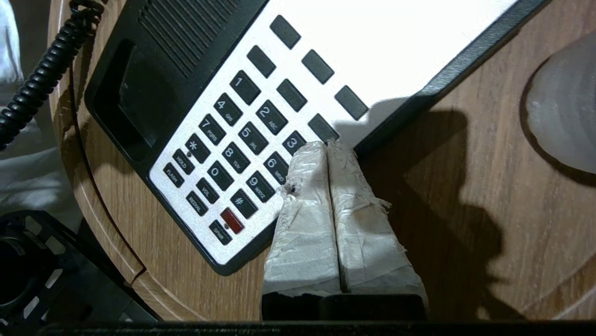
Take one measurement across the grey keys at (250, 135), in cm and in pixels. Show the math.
Physical size: about 1.5 cm
Edge pixels: (243, 127), (263, 149)
Apparent size = sqrt((263 - 243)^2 + (149 - 127)^2) = 30 px
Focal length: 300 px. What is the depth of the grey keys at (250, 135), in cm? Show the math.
Distance from the camera = focal length * physical size / apparent size = 300 * 1.5 / 30 = 15.0 cm
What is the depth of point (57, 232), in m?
0.408
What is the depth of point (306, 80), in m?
0.131
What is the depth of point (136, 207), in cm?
22.6
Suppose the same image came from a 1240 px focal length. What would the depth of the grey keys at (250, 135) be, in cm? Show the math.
Distance from the camera = focal length * physical size / apparent size = 1240 * 1.5 / 30 = 62.0 cm
